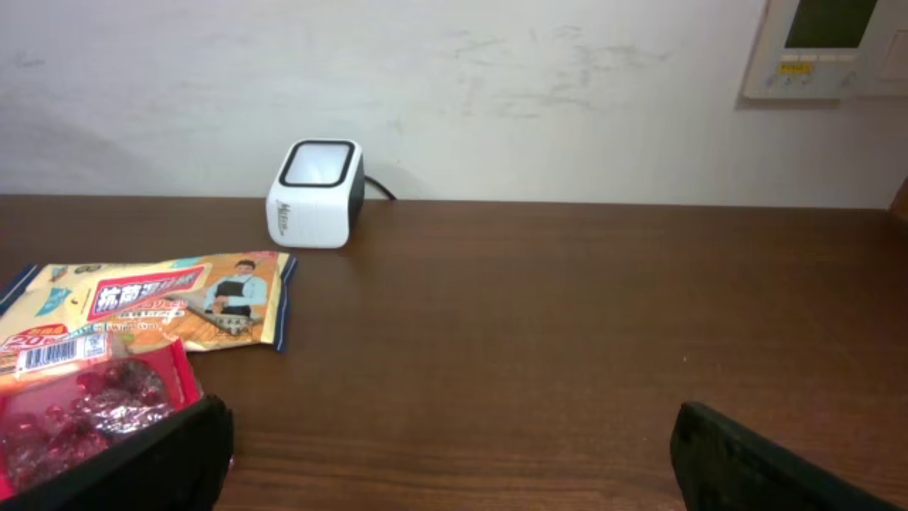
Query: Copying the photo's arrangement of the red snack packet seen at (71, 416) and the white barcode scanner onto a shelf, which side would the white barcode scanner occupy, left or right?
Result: Right
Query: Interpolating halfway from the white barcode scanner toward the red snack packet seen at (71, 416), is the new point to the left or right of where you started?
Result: Left
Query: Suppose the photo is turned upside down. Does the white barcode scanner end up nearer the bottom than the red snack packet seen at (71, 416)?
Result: Yes
